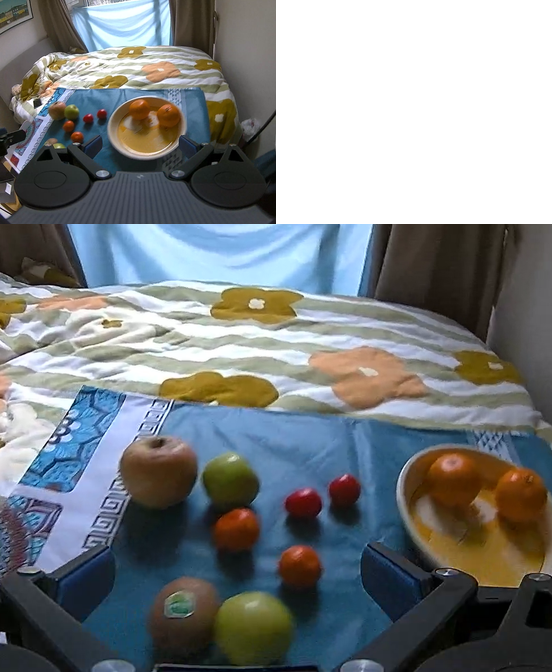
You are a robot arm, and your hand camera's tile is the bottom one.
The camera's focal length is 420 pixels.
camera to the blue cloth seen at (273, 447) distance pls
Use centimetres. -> It's about 48.0 centimetres away.
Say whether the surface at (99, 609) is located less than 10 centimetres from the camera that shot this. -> no
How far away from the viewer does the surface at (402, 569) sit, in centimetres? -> It's roughly 12.2 centimetres from the lens.
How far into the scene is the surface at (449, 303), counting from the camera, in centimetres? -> 151.1 centimetres.
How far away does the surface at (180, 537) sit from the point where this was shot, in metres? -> The surface at (180, 537) sits about 0.369 metres away.
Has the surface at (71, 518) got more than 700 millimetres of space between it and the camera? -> no
